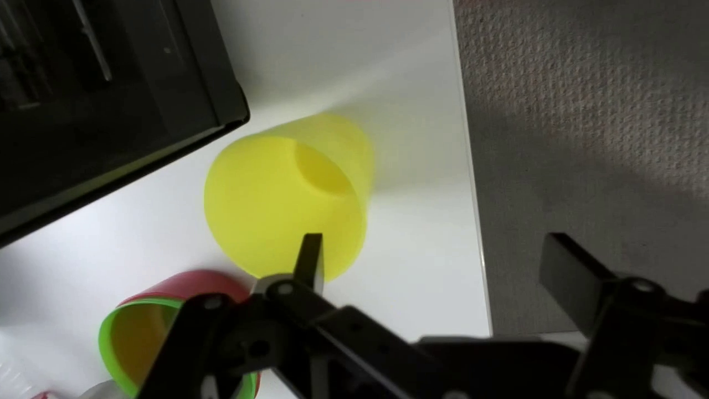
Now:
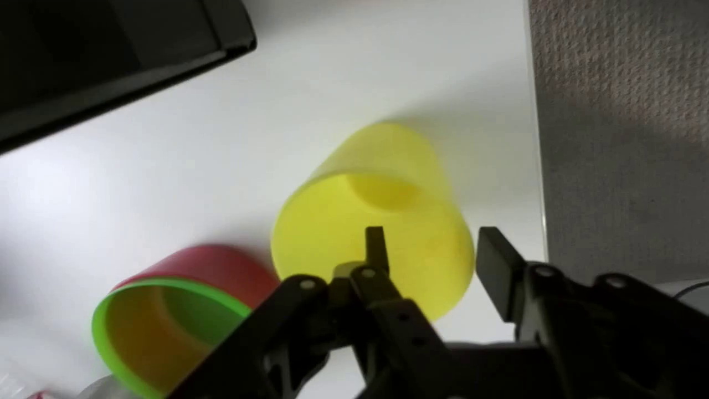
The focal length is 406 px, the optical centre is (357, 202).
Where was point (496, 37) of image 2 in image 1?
[438, 123]
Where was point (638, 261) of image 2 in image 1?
hidden
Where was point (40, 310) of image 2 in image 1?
[55, 317]
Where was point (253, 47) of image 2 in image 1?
[247, 120]
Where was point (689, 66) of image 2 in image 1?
[679, 118]
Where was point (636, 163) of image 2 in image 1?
[628, 207]
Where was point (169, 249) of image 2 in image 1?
[170, 273]
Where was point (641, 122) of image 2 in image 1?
[633, 169]
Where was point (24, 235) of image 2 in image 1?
[49, 252]
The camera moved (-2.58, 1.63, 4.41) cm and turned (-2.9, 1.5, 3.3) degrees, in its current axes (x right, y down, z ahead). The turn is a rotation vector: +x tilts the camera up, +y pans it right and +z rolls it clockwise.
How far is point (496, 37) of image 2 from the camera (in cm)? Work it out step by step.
In image 1: (438, 123)
Lens distortion: small
Corrected for the turn = (438, 123) rotated by (2.9, -1.5, -3.3) degrees = (423, 98)
Parallax in x = 423 - 496 = -73 px
Pixels from centre = 423 - 357 = 66 px
Depth = (focal length * move right - pixels from centre * move ahead) / parallax = (406 * (-2.58) - 66 * 4.41) / (-73) = (-1047.48 - 291.06) / (-73) = -1338.54 / (-73) = 18.3 cm
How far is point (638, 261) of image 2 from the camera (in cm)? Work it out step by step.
In image 1: hidden, so can't triangulate
Estimated depth ≈ 106.5 cm
